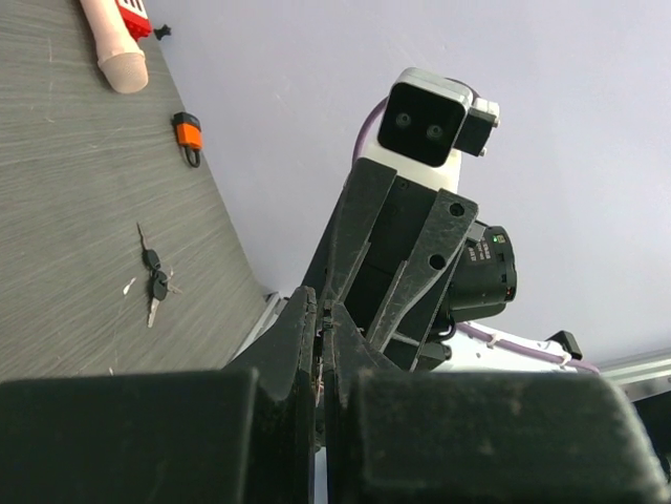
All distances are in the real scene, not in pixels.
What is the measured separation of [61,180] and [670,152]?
774 millimetres

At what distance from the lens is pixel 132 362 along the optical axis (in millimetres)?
420

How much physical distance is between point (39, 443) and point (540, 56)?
73.5 cm

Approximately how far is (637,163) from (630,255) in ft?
0.469

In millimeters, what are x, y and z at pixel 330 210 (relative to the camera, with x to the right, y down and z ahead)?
(-8, -67, 735)

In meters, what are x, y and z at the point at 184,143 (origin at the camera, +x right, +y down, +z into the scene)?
(-0.210, -0.150, 0.625)

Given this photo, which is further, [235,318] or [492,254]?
[235,318]

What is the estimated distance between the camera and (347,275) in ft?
0.639

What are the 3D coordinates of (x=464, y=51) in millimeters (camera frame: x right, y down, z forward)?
(184, -284, 644)

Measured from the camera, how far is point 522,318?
2.483 ft

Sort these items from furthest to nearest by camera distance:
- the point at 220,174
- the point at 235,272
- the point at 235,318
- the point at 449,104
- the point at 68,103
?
1. the point at 220,174
2. the point at 235,272
3. the point at 235,318
4. the point at 68,103
5. the point at 449,104

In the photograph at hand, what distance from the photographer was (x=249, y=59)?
68.1cm

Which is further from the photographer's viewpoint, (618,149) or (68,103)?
(618,149)

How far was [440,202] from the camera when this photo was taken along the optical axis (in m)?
0.227

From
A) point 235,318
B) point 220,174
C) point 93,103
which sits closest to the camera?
point 93,103

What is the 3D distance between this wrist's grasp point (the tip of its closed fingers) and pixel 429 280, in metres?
0.071

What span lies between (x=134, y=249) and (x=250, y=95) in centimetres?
33.7

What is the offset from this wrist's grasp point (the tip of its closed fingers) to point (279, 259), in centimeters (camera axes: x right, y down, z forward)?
(-9.1, -0.5, 62.2)

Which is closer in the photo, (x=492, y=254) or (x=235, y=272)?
(x=492, y=254)

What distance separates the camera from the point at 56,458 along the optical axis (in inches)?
1.20

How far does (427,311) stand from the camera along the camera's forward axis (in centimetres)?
22.5

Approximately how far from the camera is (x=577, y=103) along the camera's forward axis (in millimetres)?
646

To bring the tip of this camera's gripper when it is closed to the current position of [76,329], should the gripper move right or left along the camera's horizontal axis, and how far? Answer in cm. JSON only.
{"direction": "left", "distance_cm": 21.0}

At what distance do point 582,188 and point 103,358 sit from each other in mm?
670

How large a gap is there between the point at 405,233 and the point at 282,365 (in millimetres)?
155

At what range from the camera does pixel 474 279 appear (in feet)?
1.000

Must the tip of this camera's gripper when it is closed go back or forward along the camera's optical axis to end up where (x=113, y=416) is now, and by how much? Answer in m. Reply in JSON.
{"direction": "back", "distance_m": 0.117}
